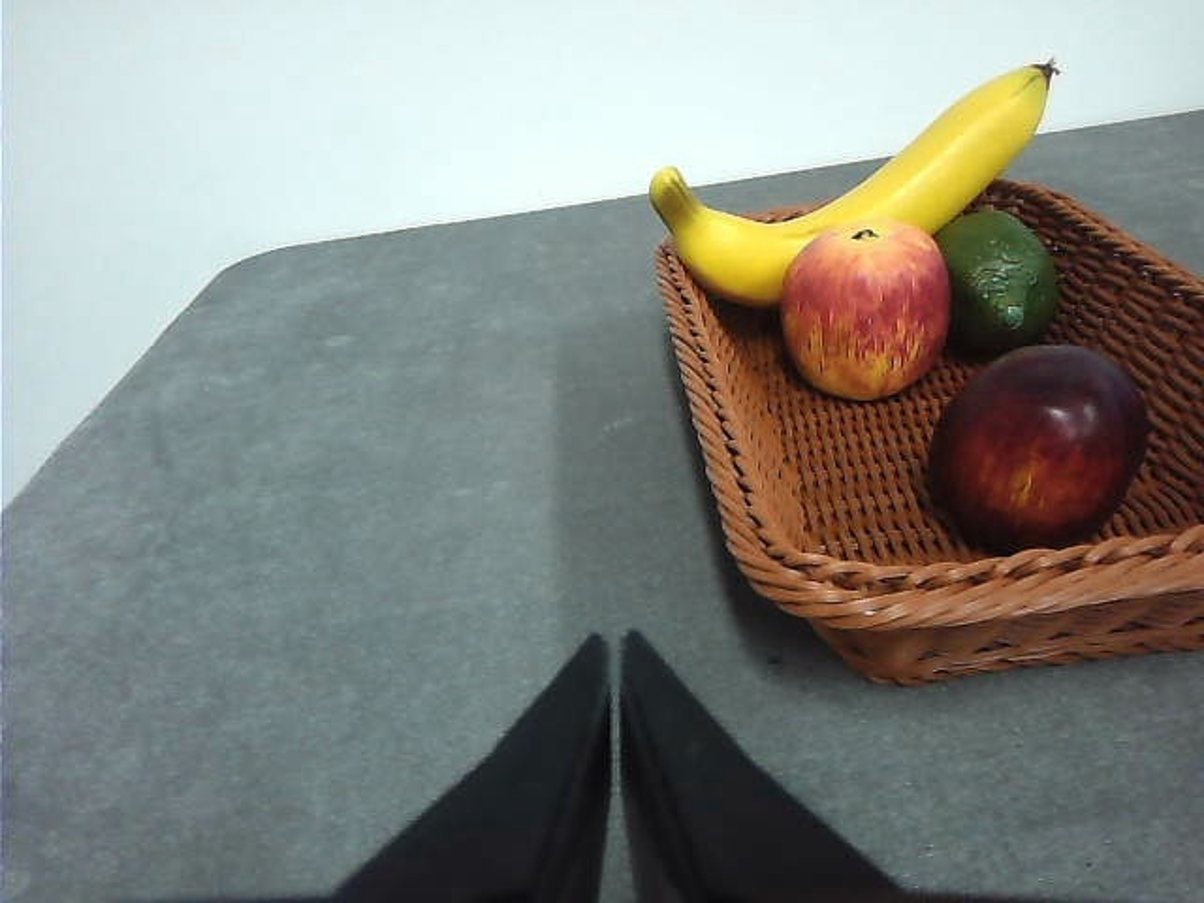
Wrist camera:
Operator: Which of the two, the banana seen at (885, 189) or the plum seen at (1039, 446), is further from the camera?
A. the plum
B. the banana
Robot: B.
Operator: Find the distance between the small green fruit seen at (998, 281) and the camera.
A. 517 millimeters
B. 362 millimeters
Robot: B.
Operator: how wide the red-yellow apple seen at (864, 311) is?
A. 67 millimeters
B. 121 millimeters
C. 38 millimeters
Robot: A.
